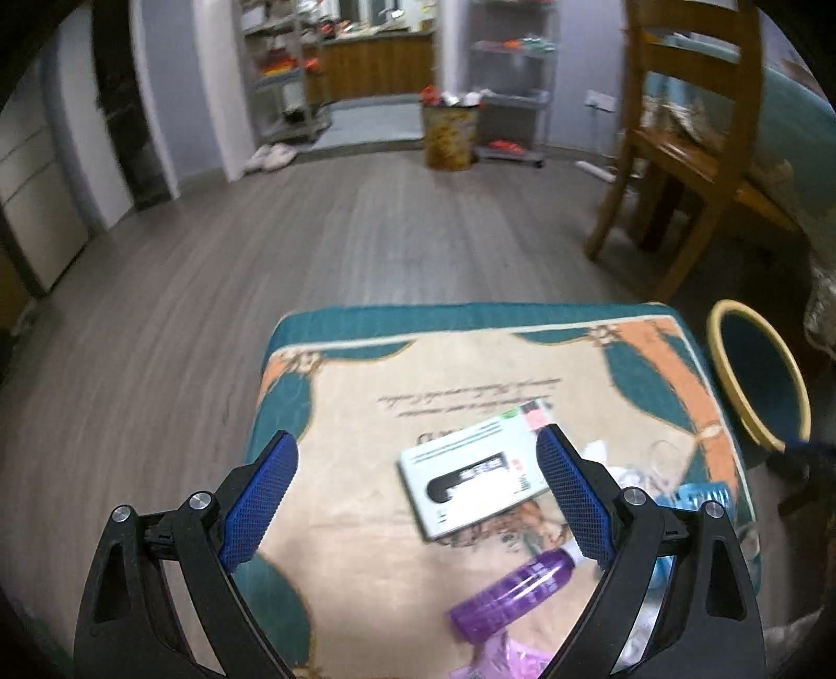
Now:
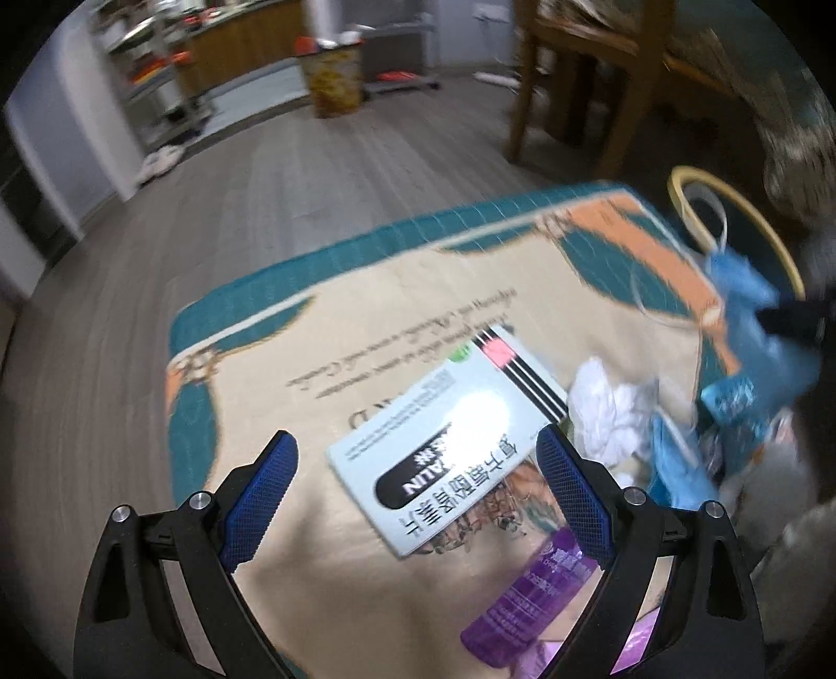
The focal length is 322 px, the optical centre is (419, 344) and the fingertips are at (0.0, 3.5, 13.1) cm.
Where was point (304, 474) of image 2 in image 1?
[372, 466]
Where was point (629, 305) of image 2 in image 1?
[643, 409]
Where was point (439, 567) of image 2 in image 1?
[450, 557]
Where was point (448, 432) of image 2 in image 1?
[487, 463]
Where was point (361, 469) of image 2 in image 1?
[420, 471]
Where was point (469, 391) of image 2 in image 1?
[509, 440]
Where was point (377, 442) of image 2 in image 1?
[436, 456]
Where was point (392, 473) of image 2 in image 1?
[441, 479]
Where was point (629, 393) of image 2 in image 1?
[621, 472]
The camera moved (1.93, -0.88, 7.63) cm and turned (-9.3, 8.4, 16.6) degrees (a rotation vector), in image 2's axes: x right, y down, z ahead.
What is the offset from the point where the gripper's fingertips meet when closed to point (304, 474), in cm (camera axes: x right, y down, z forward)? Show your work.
Same point in image 1: (372, 466)
Lens distortion: too large to triangulate
Depth by eye ≈ 17.0 cm
Right of the camera ≈ -6.8 cm
Down from the camera ≈ 7.6 cm
From the fingertips = (right, down, depth) - fingertips = (-6.8, 7.6, 17.0) - (0.0, 3.5, 13.1) = (-6.8, 4.1, 3.9) cm
Is that point where the fingertips would close? no
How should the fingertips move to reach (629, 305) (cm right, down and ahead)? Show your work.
Same point in image 1: (643, 409)
Lens distortion: too large to triangulate
Depth by eye ≈ 21.4 cm
Right of the camera ≈ 16.6 cm
Down from the camera ≈ -3.1 cm
From the fingertips = (right, down, depth) - fingertips = (16.6, -3.1, 21.4) - (0.0, 3.5, 13.1) = (16.6, -6.6, 8.3) cm
Is that point where the fingertips would close? no
